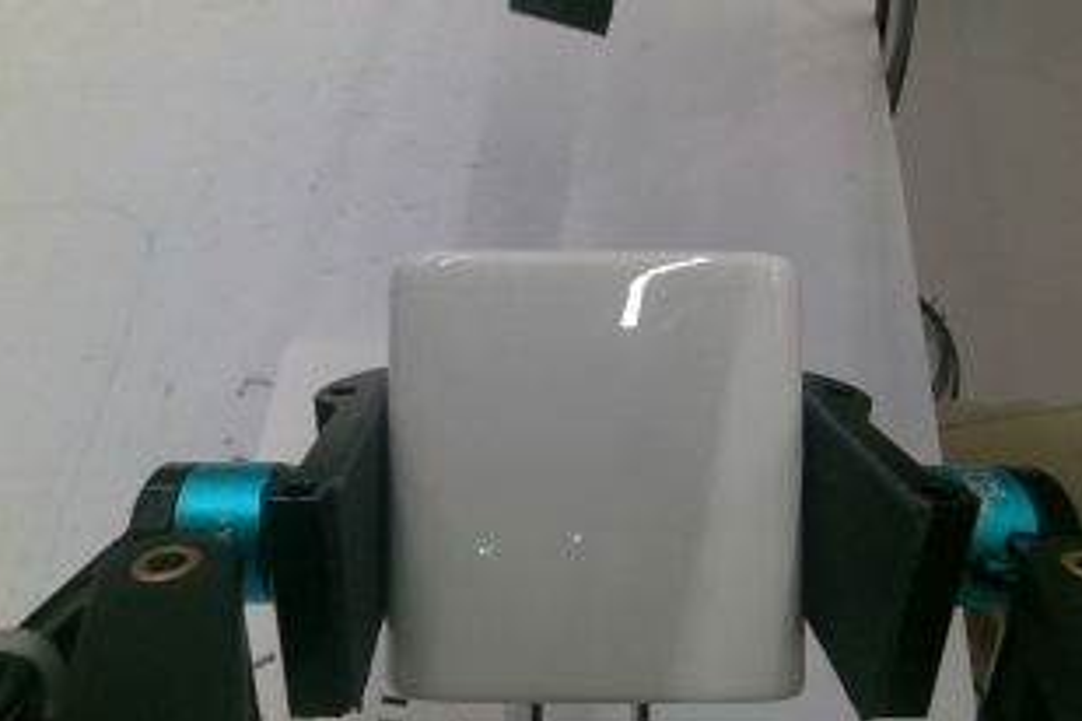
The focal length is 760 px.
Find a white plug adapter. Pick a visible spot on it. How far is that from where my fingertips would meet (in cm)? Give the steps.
Where the fingertips would meet: pixel (579, 470), depth ~ 11.4 cm
White plug adapter: pixel (600, 404), depth ~ 7.6 cm
Forward = object depth - fingertip depth = 7.6 - 11.4 = -3.8 cm
Right of the fingertips ~ -0.1 cm
Down from the fingertips ~ -0.9 cm
Straight-line distance = sqrt(forward**2 + right**2 + down**2) = sqrt((-3.8)**2 + (-0.1)**2 + (-0.9)**2) = 3.9 cm
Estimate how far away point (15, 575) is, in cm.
26.3
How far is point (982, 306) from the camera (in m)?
0.99
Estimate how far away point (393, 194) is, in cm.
31.5
